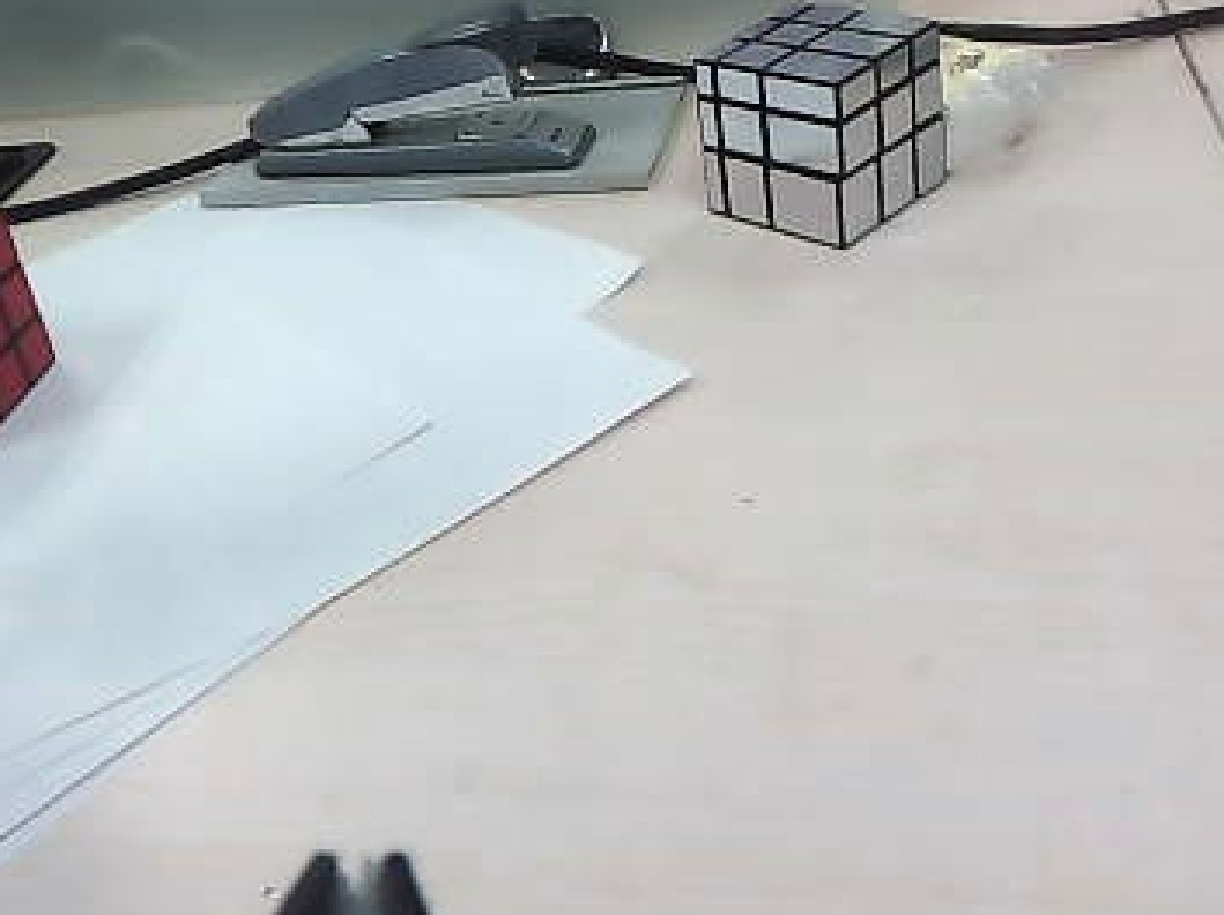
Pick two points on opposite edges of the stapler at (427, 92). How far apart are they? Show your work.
True span ≈ 5.4 cm
Edge pixels: (426, 27), (430, 170)
Span in the image = √((430 - 426)² + (170 - 27)²) = 143 px
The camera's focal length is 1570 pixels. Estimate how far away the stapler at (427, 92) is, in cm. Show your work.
Distance from the camera = focal length × true span / span in the image = 1570 × 5.4 / 143 = 59.3 cm
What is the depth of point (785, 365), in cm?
44.9
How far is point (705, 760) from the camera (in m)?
0.324
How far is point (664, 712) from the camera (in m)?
0.338
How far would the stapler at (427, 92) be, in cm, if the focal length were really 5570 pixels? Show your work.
Distance from the camera = focal length × true span / span in the image = 5570 × 5.4 / 143 = 210.3 cm
